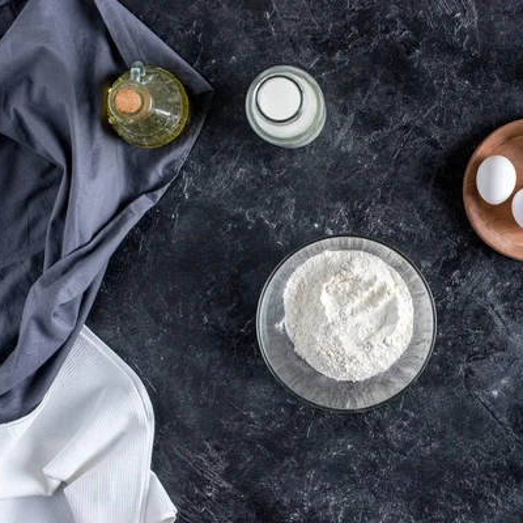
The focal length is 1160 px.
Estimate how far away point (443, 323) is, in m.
1.357
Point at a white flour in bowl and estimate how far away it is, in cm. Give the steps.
Position in the image: (348, 314)
Opposite edges: (302, 264), (392, 364)
Size in the image = √((392 − 302)² + (364 − 264)²) = 135 px
Actual size ≈ 14.7 cm
Depth = focal length × actual size / size in the image = 1160 × 14.7 / 135 = 126.3 cm
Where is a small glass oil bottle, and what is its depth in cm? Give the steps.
Position in the image: (148, 106)
Opposite edges: (124, 73), (171, 140)
Size in the image = √((171 − 124)² + (140 − 73)²) = 82 px
Actual size ≈ 9.0 cm
Depth = focal length × actual size / size in the image = 1160 × 9.0 / 82 = 127.3 cm
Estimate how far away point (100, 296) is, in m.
1.369
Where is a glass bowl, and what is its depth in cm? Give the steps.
Position in the image: (314, 378)
Opposite edges: (258, 337), (436, 331)
Size in the image = √((436 − 258)² + (337 − 331)²) = 178 px
Actual size ≈ 20.3 cm
Depth = focal length × actual size / size in the image = 1160 × 20.3 / 178 = 132.3 cm
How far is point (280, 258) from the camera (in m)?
1.360
